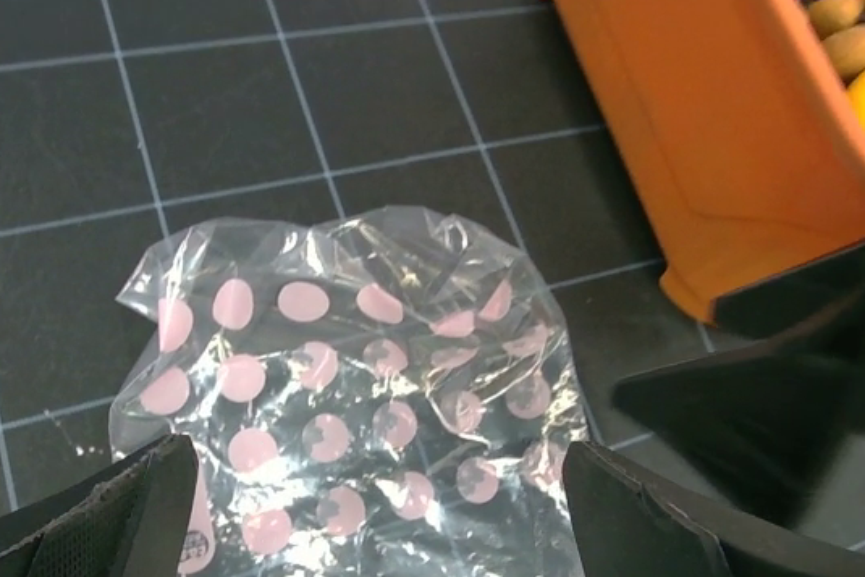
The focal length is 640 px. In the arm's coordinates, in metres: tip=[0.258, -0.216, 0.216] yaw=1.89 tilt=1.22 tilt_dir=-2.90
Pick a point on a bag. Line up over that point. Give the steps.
Bag: pixel (361, 474)
Where the gripper would land: (309, 538)
Offset right in the image: about 0.026 m
Offset up in the image: about 0.035 m
Image right, in the arm's axes = (cos(yaw), sin(yaw)) = (cos(1.89), sin(1.89)) = (-0.314, 0.949)
Image up, in the arm's axes = (-sin(yaw), cos(yaw)) = (-0.949, -0.314)
Move = offset right * image right + offset up * image up = 0.026 * (-0.314, 0.949) + 0.035 * (-0.949, -0.314) = (-0.041, 0.014) m
Goal = tip + move = (0.258, -0.216) + (-0.041, 0.014) = (0.217, -0.202) m
Length of the move = sqrt((-0.041)^2 + 0.014^2) = 0.043 m
Lined up already (within 0.02 m)? 0.043 >= 0.02, so no
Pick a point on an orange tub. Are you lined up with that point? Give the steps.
Orange tub: pixel (717, 136)
Where the gripper would land: (309, 538)
Offset right in the image: about 0.197 m
Offset up in the image: about 0.199 m
Image right, in the arm's axes = (cos(yaw), sin(yaw)) = (cos(1.89), sin(1.89)) = (-0.314, 0.949)
Image up, in the arm's axes = (-sin(yaw), cos(yaw)) = (-0.949, -0.314)
Move = offset right * image right + offset up * image up = 0.197 * (-0.314, 0.949) + 0.199 * (-0.949, -0.314) = (-0.251, 0.124) m
Goal = tip + move = (0.258, -0.216) + (-0.251, 0.124) = (0.007, -0.092) m
Length of the move = sqrt((-0.251)^2 + 0.124^2) = 0.280 m
Lined up (within 0.02 m)? 0.280 >= 0.02, so no
